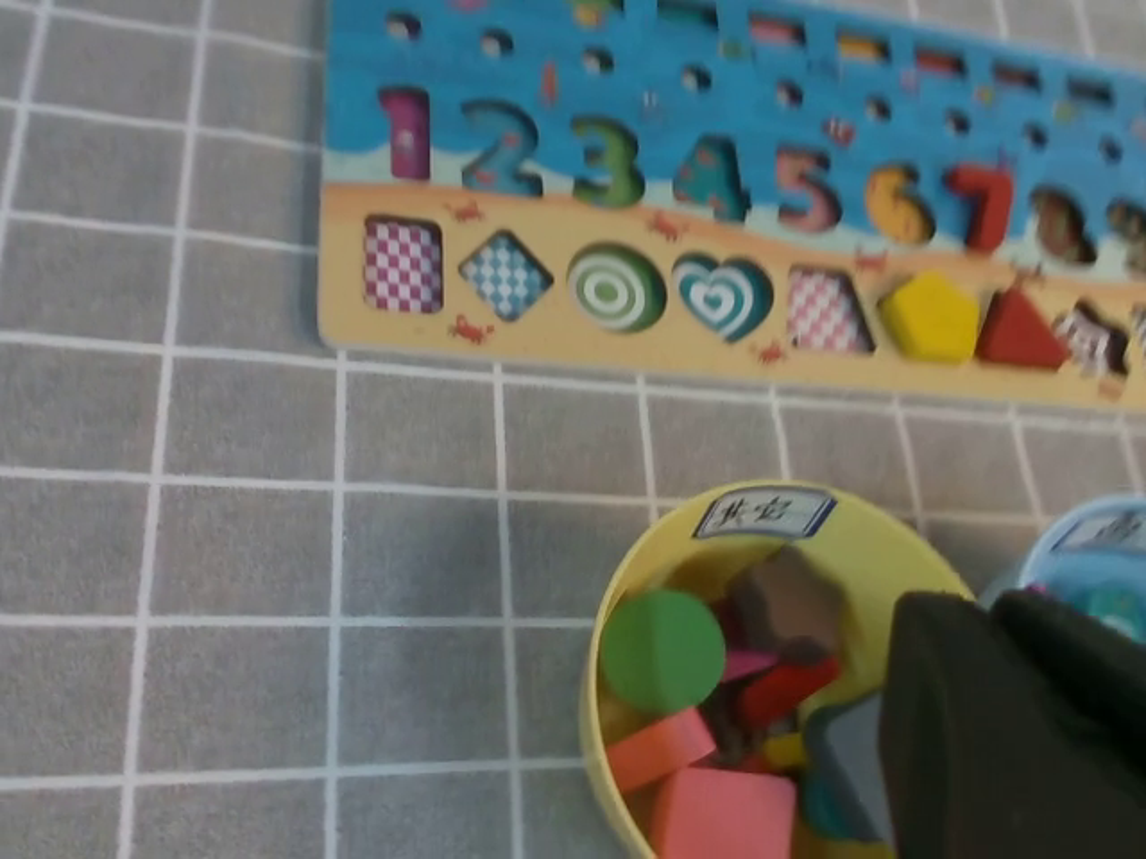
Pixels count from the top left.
In three-dimensional space, how far apart are the pentagon near (930, 315) and the bowl near (620, 575) (centimeters)?
=> 17.7
The pentagon near (930, 315) width (centimeters)?
=> 3.5
Quick one: depth of the pentagon near (930, 315) (centimeters)?
=> 37.8
